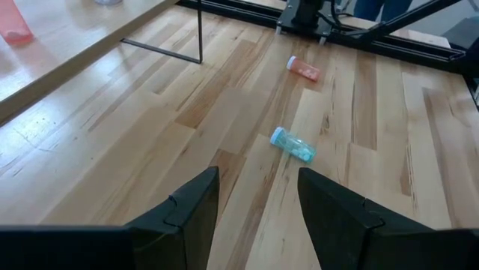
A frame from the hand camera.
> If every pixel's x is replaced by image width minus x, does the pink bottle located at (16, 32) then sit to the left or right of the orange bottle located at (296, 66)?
right
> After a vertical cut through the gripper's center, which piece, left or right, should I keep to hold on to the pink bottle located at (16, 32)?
left
